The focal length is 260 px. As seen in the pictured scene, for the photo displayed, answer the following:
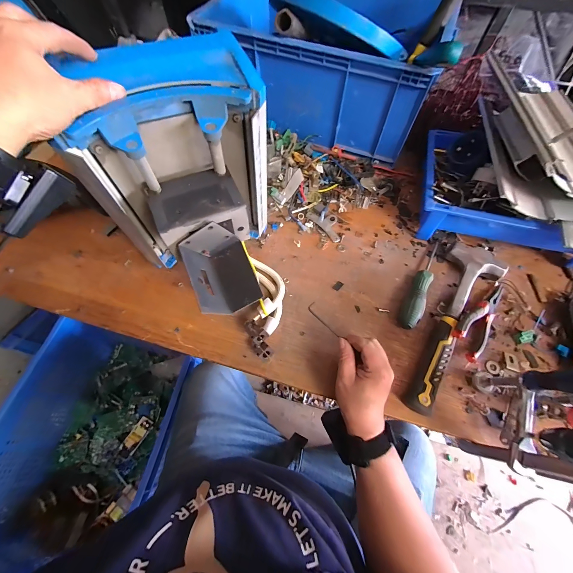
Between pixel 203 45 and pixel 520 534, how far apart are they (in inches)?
54.34

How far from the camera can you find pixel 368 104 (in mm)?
494

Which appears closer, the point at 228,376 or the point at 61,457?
the point at 228,376

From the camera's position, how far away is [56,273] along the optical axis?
487mm

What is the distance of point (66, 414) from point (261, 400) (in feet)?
2.096

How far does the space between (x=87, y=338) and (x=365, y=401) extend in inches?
37.03

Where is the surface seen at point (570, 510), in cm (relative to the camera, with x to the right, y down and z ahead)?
(88.5, 69.7, 81.9)

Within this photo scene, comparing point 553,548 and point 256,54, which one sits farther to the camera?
point 553,548

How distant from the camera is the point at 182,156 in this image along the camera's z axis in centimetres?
33.1

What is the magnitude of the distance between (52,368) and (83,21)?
51.10 inches

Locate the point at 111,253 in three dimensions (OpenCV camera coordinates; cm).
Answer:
(-33.2, -6.2, 49.8)

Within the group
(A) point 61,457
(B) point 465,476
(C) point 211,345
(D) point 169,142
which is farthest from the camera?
(B) point 465,476

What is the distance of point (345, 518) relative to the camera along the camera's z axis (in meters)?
0.355

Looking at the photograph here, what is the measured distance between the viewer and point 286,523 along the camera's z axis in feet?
0.939

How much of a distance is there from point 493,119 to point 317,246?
34.6 cm

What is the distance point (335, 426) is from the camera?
0.379m

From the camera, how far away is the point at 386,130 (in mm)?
519

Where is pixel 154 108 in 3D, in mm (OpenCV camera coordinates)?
(-138, -186, 275)

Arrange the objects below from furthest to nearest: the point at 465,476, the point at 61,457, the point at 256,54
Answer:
1. the point at 465,476
2. the point at 61,457
3. the point at 256,54

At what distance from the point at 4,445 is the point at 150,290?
0.661 meters

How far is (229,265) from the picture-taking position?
0.374m

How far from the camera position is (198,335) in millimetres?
426
